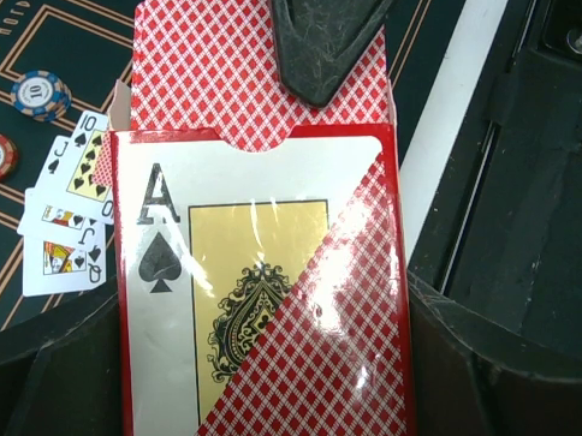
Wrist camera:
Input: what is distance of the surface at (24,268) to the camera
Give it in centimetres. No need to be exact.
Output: 36 cm
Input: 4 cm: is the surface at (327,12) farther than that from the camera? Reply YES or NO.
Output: YES
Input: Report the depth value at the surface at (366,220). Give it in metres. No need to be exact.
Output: 0.11 m
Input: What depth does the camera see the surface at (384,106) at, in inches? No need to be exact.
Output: 5 in
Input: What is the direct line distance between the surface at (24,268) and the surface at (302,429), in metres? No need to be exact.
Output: 0.34 m
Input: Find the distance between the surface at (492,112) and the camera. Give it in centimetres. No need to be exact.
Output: 43 cm
